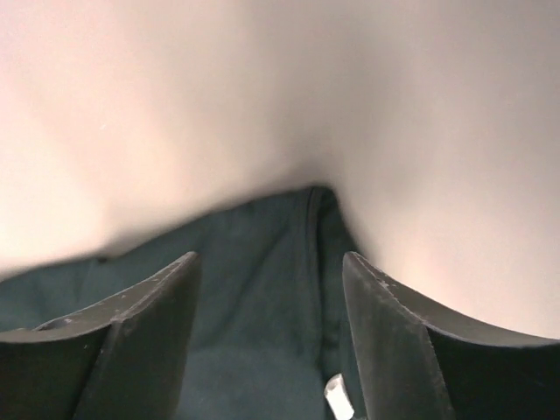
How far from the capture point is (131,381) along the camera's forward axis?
3.07 inches

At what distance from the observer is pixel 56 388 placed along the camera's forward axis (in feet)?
0.18

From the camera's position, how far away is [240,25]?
0.543ft

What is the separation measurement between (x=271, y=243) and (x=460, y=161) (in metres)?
0.10

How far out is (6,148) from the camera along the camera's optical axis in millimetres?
230

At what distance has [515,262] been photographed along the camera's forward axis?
0.17 meters

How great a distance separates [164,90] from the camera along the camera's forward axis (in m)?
0.19

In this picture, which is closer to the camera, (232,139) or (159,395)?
(159,395)

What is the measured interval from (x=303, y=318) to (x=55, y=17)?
0.22m

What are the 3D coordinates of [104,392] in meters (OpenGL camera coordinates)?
(-0.034, -0.034, -0.066)

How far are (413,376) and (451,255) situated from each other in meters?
0.12

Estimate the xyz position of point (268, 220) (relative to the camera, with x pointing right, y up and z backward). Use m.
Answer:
(-0.007, -0.003, -0.186)

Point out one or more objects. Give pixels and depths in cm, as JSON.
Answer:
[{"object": "shirt", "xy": [262, 289], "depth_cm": 20.0}, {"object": "white label", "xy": [337, 394], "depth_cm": 20.4}]

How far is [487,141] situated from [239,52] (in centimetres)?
12.5

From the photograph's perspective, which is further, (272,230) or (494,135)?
(272,230)

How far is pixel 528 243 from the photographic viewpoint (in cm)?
16.4

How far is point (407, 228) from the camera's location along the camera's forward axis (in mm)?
178
